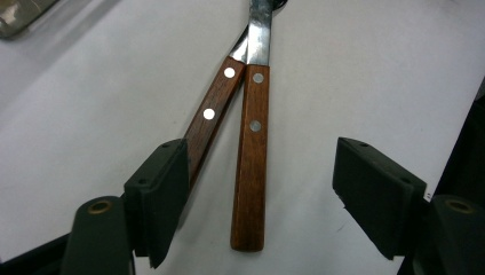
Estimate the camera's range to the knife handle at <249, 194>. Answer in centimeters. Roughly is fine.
12 cm
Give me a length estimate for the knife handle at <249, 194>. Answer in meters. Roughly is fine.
0.10 m
